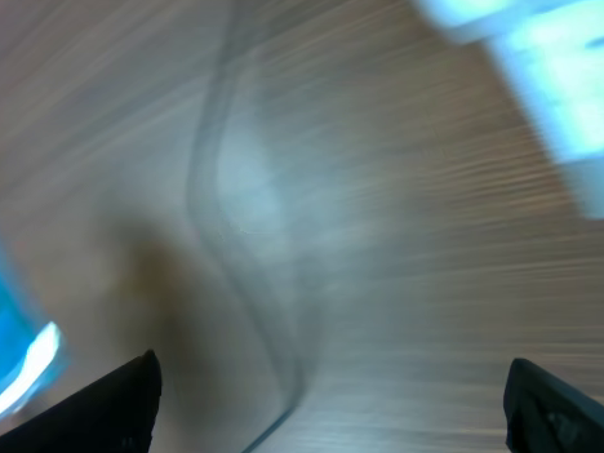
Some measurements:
- From the camera's point of view, is the spot at pixel (461, 365) or the spot at pixel (297, 310) farther away?
- the spot at pixel (297, 310)
- I want to know how far the spot at pixel (407, 247) is from the camera.
- approx. 10.0 inches
- camera to the spot at pixel (203, 292) distance pls
- approx. 14.3 inches
